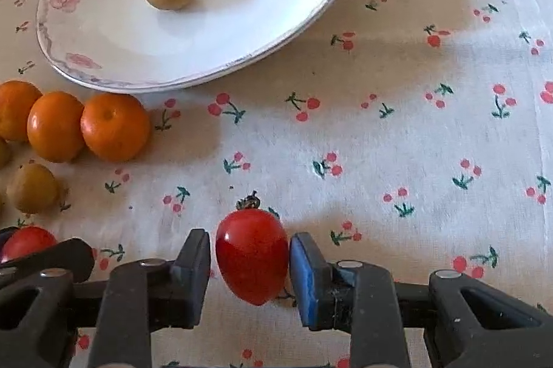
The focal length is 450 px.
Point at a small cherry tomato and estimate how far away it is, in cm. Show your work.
Pixel: (251, 239)
Edge pixels: (229, 214), (277, 294)
Size in the image = sqrt((277 - 229)**2 + (294 - 214)**2) = 93 px
Real size ~ 3.0 cm
Depth = focal length * real size / size in the image = 450 * 3.0 / 93 = 14.5 cm
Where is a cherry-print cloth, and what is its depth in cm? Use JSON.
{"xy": [491, 108], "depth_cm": 18.2}
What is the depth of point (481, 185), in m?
0.168
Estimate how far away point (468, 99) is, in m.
0.186
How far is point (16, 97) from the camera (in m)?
0.213
